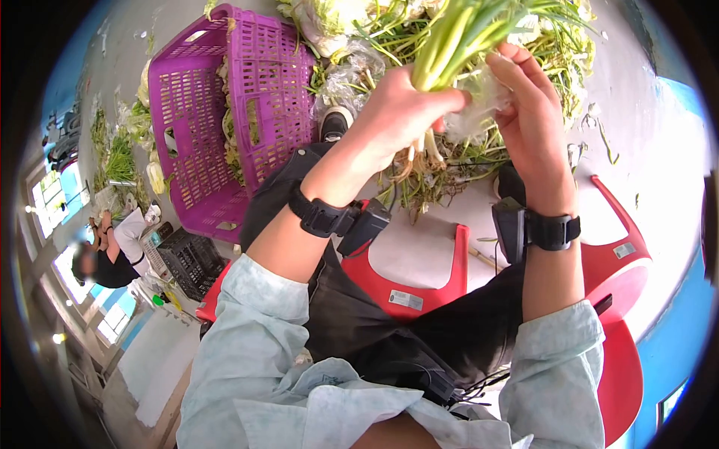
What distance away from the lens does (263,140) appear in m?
0.467

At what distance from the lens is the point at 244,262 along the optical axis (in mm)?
233

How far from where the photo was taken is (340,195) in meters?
0.218

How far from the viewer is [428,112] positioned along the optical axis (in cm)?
17.6

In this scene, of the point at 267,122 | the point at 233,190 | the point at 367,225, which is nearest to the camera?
the point at 367,225

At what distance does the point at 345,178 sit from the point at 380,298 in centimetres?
34.2

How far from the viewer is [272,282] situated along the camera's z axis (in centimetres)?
23.1

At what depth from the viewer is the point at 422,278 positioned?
3.259 feet

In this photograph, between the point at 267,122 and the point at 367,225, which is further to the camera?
the point at 267,122

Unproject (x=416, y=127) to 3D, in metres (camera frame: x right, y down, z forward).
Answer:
(0.042, -0.088, 0.183)

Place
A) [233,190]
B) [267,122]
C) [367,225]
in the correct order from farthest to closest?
[233,190], [267,122], [367,225]

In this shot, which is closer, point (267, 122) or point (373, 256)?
point (267, 122)

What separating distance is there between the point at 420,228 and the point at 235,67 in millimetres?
782

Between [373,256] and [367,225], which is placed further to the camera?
[373,256]

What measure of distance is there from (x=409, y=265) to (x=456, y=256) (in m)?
0.319

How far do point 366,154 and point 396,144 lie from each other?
2.8 centimetres

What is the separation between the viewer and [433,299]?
1.665 ft

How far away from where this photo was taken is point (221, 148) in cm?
74.7

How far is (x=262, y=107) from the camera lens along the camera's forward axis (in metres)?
0.442

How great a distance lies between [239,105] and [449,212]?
0.731 m

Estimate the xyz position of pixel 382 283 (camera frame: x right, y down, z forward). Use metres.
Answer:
(0.033, 0.125, 0.519)

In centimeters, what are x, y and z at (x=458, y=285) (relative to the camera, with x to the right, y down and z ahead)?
(24.6, 15.4, 58.3)

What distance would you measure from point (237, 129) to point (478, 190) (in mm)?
734
